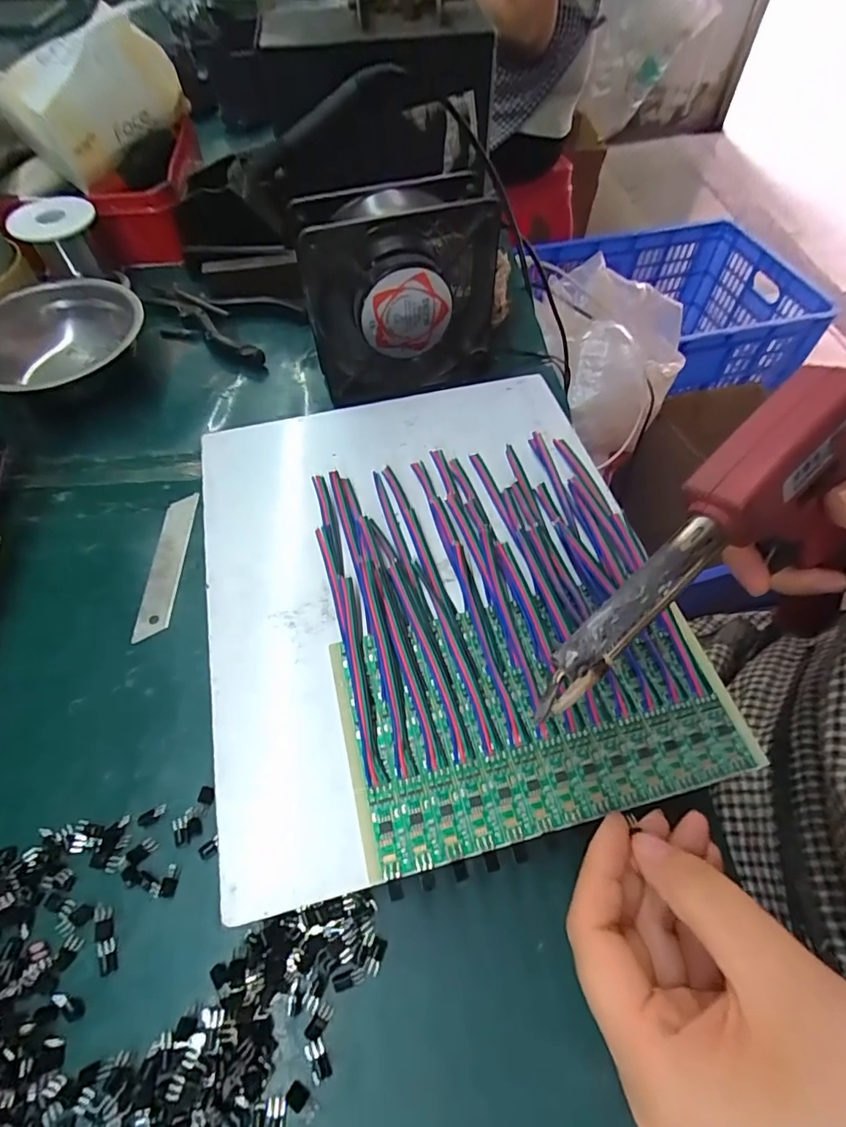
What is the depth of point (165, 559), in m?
0.307
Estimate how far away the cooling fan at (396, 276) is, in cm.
35.1
